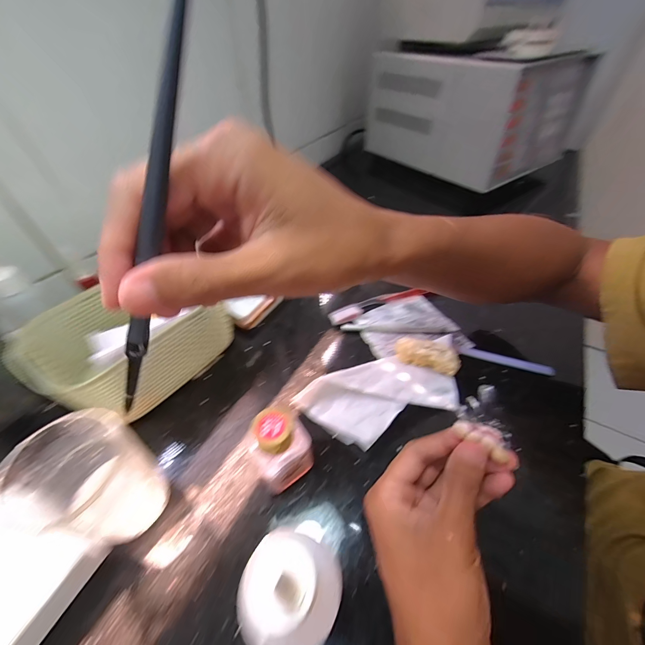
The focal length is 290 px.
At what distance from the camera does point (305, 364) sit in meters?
0.329

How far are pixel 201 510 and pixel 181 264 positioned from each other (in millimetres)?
218

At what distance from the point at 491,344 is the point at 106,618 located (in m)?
0.468

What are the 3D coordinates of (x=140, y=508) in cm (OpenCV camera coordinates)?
(-13.7, 14.1, 22.1)

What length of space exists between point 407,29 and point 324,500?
3.141ft

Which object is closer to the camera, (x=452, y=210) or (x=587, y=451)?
(x=587, y=451)

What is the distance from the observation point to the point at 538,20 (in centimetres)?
52.5

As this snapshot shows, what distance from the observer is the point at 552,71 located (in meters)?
0.524

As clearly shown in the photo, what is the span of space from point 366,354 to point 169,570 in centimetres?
24.8

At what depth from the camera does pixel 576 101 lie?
0.638m

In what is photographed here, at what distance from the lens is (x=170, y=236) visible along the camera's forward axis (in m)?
0.141

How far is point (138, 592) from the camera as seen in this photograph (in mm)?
202

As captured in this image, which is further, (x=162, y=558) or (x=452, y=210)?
(x=452, y=210)

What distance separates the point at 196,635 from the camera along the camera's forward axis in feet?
0.610

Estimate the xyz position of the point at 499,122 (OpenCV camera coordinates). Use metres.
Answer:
(0.320, -0.362, 0.528)

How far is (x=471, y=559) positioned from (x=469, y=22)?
82.3 cm

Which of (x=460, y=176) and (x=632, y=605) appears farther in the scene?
(x=460, y=176)

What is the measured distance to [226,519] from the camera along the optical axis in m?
0.230

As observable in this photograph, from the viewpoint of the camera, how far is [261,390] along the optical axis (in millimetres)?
309

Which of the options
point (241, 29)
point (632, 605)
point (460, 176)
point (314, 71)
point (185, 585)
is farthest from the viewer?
point (314, 71)

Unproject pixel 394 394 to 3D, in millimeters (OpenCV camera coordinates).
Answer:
(72, 72, 293)

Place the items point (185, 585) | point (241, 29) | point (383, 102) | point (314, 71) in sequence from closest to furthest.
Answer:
1. point (185, 585)
2. point (241, 29)
3. point (383, 102)
4. point (314, 71)

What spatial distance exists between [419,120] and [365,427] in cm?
66.3
